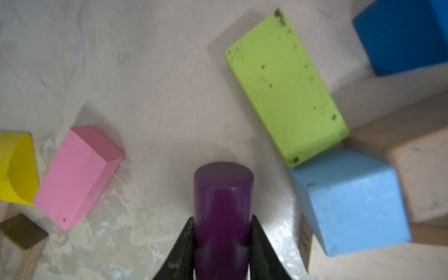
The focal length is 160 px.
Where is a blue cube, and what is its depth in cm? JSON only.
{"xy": [402, 28], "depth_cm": 5.6}
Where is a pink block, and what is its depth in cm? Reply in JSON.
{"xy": [89, 158], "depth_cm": 9.1}
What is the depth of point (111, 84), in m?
0.10
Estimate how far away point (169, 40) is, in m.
0.09
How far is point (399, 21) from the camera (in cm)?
5.6
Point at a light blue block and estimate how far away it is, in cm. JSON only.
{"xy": [346, 185], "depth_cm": 5.8}
